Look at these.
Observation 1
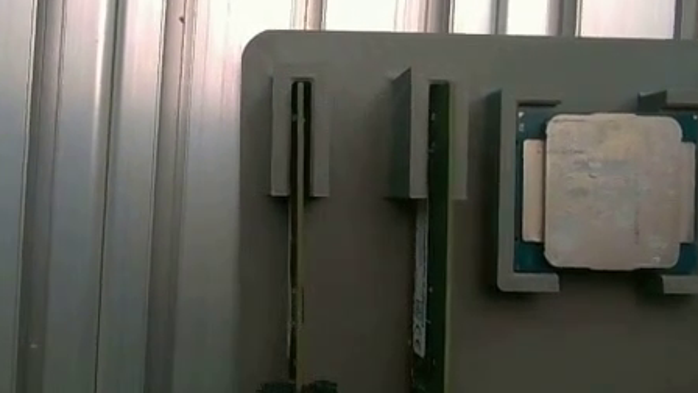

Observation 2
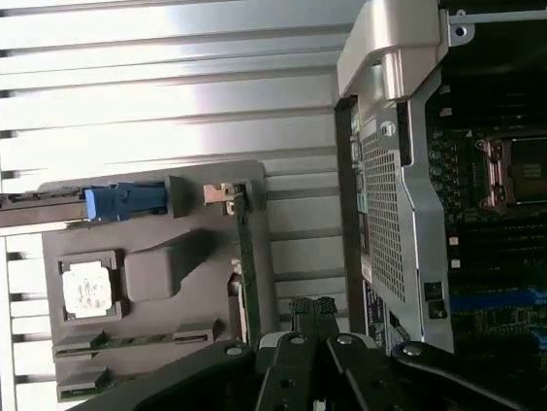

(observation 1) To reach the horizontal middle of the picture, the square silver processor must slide left.
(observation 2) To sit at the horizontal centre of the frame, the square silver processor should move right.
